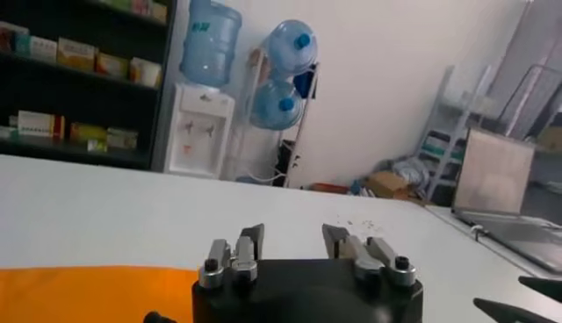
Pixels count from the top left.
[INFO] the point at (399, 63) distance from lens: 2.189 m
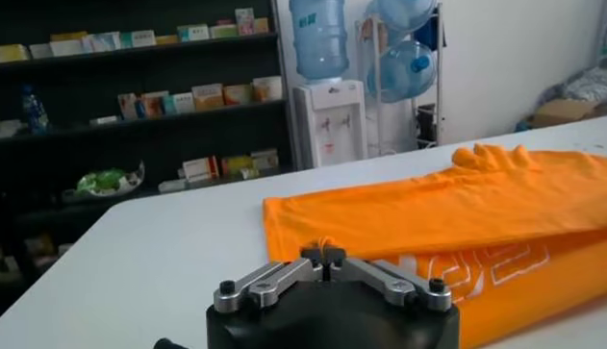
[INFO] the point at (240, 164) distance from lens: 1.779 m
